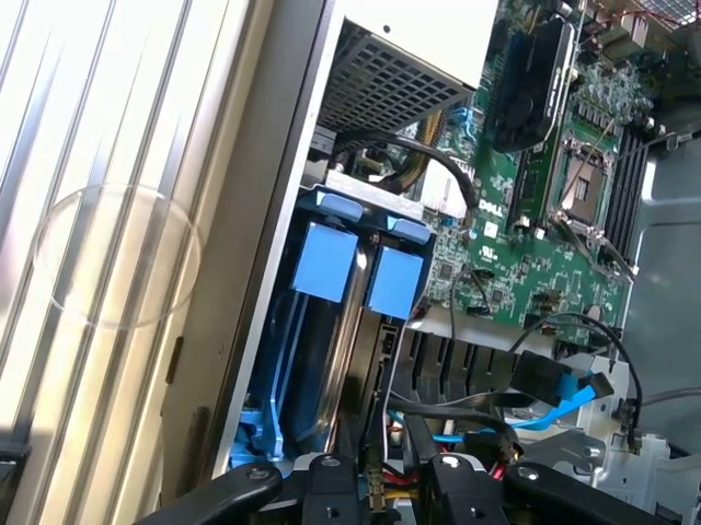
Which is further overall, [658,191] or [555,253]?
[658,191]

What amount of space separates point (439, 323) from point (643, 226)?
257 mm

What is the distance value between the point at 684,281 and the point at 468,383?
27.7cm

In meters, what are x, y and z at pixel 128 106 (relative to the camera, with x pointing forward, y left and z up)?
(0.278, 0.144, 0.105)

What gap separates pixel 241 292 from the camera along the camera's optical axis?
0.148 meters

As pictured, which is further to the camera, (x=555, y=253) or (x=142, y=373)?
(x=555, y=253)

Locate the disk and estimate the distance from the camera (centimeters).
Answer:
[369,377], 17.7 centimeters

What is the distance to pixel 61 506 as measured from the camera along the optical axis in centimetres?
26.7

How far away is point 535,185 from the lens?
365mm

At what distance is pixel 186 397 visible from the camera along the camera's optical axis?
7.80 inches

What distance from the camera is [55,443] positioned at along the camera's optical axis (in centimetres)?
26.5

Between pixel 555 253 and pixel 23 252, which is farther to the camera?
pixel 555 253

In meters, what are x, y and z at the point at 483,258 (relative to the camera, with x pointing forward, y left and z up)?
(0.369, -0.115, 0.008)

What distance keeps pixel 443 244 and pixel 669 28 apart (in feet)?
1.026

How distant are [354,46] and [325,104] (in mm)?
56

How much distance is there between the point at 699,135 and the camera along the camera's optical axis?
0.422m

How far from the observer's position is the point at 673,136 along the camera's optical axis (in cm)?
43.7

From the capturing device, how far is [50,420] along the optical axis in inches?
10.40
